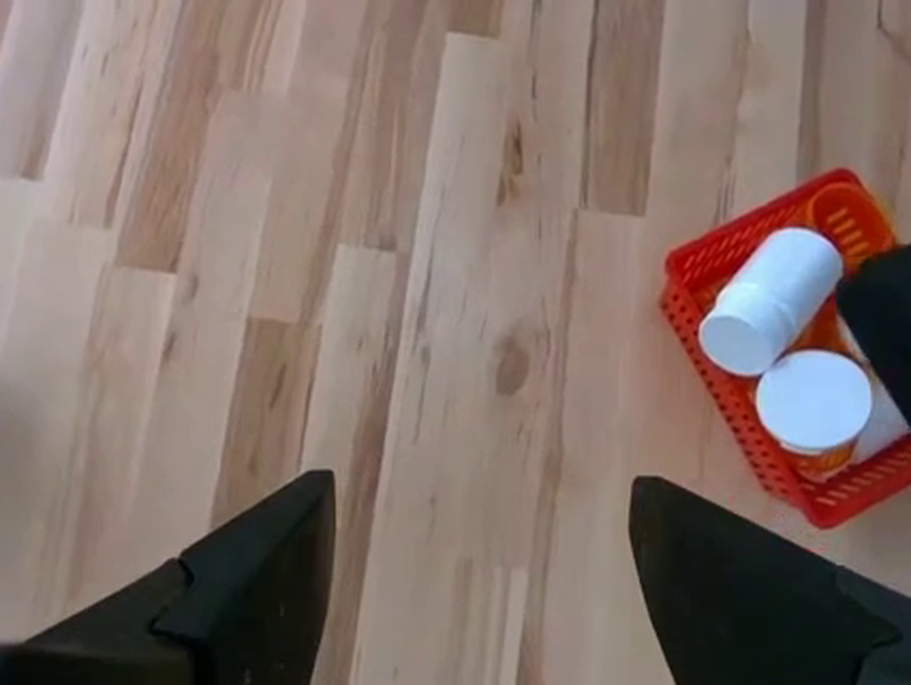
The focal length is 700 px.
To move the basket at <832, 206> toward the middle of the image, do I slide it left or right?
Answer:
Left
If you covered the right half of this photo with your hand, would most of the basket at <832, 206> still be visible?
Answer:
No
